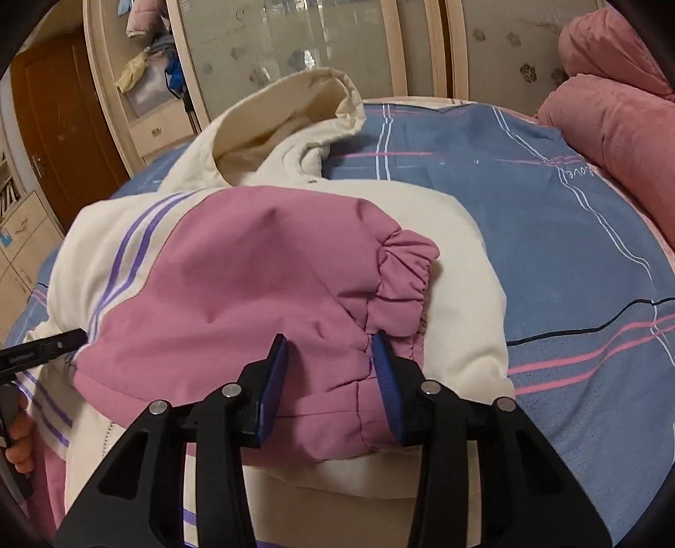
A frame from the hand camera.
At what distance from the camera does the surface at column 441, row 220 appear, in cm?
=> Approx. 16.2 centimetres.
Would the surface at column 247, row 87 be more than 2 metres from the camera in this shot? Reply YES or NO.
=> NO.
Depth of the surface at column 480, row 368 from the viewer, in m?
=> Approx. 0.099 metres.
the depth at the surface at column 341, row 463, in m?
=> Approx. 0.092 metres.
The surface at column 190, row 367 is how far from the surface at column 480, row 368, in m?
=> Approx. 0.139 metres.
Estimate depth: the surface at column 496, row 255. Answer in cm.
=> Approx. 20.3 centimetres.
